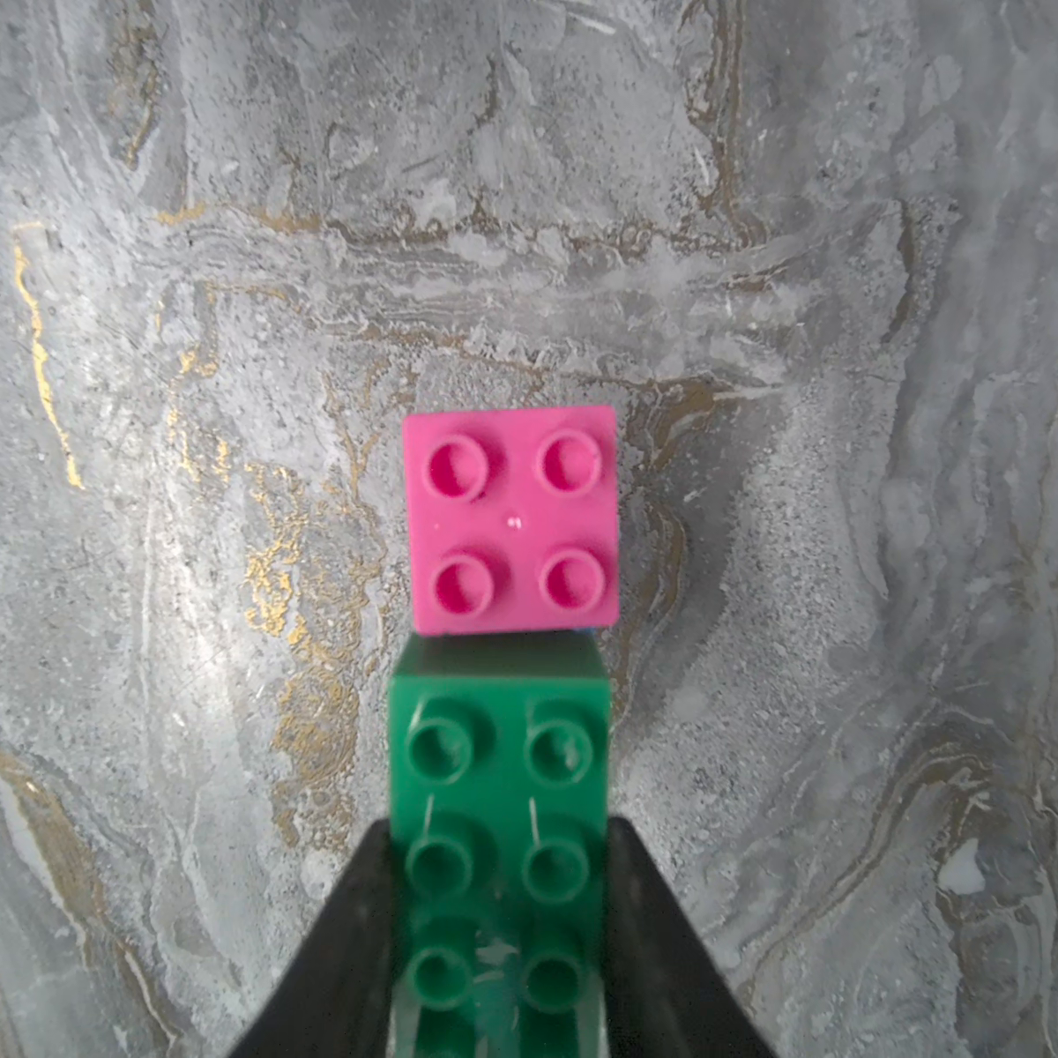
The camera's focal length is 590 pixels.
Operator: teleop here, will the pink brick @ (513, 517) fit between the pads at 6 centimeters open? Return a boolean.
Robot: True
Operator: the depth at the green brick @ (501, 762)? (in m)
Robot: 0.08 meters.
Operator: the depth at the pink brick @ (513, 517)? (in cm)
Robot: 9 centimeters.
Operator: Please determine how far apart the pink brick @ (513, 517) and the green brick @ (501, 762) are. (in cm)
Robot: 3 centimeters.
